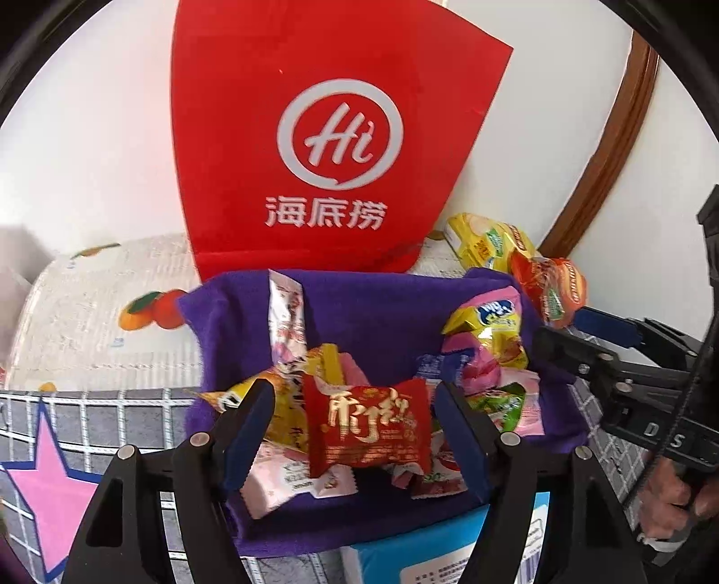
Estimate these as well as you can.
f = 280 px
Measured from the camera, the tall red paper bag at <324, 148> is 16 cm away.
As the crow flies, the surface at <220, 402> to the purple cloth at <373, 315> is 16 cm.
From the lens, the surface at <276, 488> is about 14 cm away.
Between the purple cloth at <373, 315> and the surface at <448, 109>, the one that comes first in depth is the surface at <448, 109>.
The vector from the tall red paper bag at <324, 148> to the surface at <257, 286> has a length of 12 cm.
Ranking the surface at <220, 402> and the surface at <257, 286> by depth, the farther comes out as the surface at <257, 286>.
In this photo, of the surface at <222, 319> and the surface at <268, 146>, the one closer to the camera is the surface at <268, 146>.
